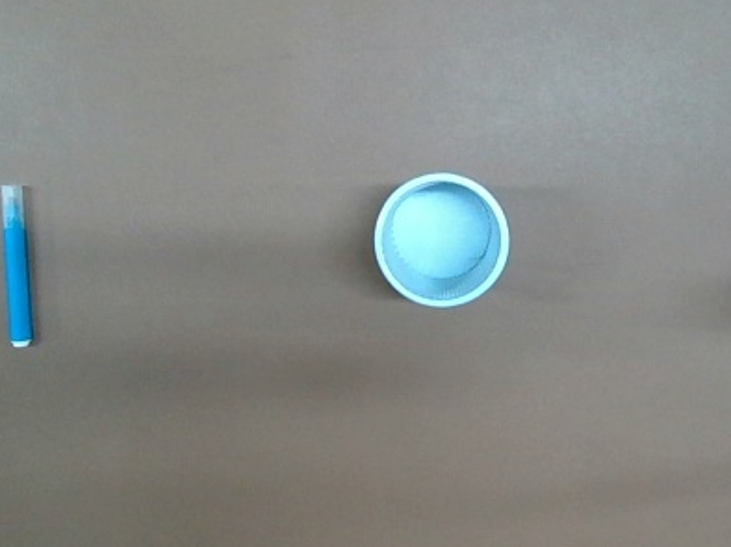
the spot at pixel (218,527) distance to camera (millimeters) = 637
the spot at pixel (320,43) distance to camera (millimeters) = 561
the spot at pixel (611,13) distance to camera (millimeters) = 534
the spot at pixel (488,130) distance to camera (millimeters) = 558
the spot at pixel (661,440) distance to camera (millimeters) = 581
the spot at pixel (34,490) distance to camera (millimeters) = 649
